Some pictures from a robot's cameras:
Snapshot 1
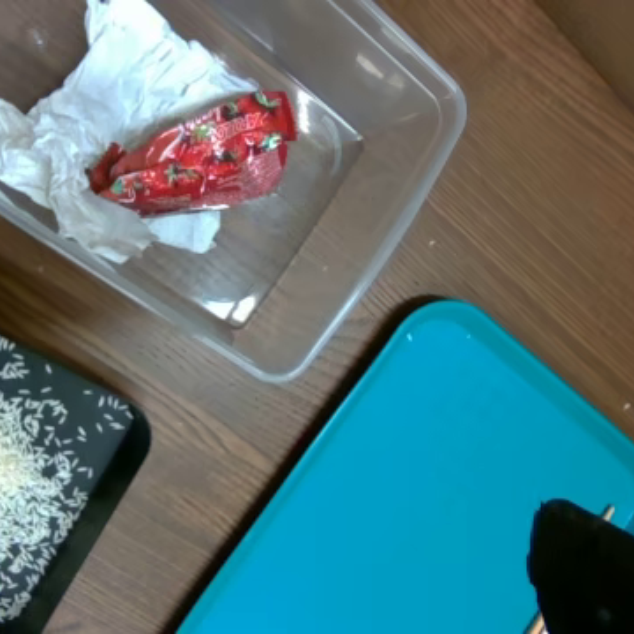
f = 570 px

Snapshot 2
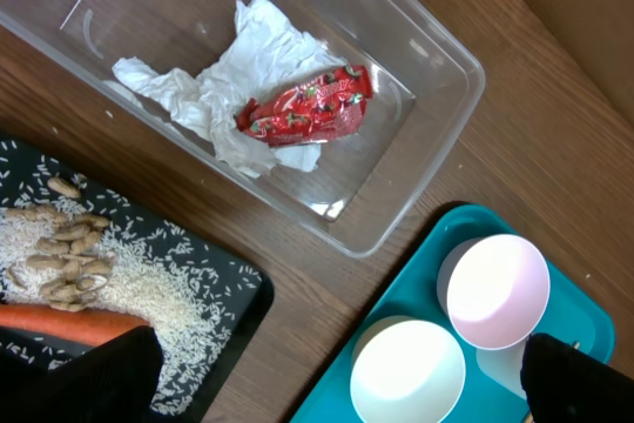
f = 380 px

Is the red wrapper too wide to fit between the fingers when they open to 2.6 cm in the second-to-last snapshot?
Yes.
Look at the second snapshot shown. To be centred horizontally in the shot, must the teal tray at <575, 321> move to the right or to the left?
left
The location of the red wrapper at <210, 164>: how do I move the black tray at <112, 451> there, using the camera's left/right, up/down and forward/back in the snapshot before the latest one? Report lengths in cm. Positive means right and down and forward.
(+6.9, -16.9, -6.1)
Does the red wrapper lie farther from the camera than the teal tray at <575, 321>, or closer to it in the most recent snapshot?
closer
